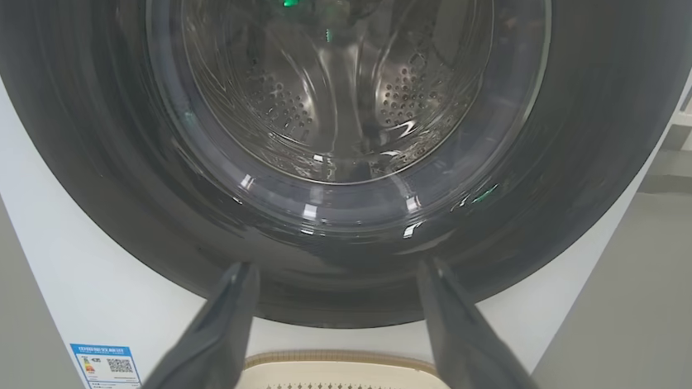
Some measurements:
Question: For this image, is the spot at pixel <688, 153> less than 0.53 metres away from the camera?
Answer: No

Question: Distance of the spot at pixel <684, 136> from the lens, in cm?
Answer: About 126.2 centimetres

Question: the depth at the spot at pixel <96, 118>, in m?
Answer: About 0.289 metres

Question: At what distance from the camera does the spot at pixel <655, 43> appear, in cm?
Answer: About 25.4 centimetres

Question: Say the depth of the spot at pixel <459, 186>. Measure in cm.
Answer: About 35.9 centimetres

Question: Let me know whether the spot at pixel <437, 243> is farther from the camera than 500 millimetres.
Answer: No

